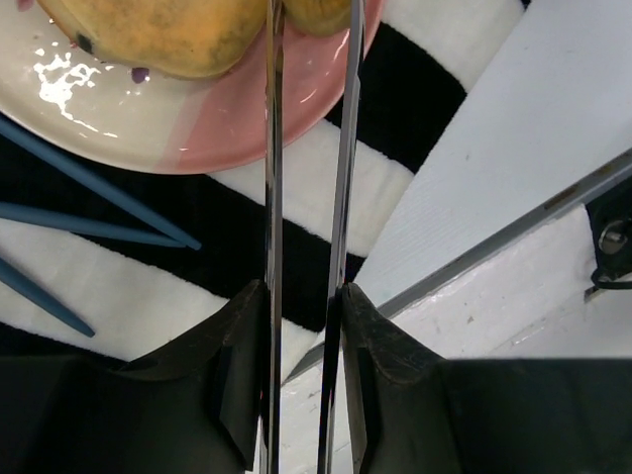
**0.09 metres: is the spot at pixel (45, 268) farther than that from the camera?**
Yes.

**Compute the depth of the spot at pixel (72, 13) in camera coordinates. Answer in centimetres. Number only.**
14.1

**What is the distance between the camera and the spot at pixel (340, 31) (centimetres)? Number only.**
20.5

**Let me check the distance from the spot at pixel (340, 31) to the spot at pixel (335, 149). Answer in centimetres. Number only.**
6.0

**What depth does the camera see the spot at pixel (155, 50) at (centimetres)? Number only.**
15.3

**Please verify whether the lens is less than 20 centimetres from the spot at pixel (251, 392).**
Yes.

